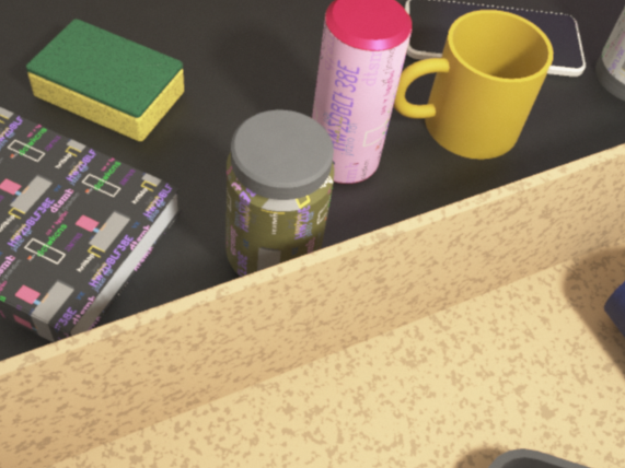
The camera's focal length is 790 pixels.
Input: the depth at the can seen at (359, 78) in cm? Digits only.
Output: 48.5
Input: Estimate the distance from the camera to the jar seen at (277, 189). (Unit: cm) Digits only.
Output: 43.1
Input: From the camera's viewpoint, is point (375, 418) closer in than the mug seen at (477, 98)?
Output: yes
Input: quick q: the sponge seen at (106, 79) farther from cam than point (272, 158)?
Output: yes
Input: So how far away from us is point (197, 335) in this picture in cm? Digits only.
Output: 39.2
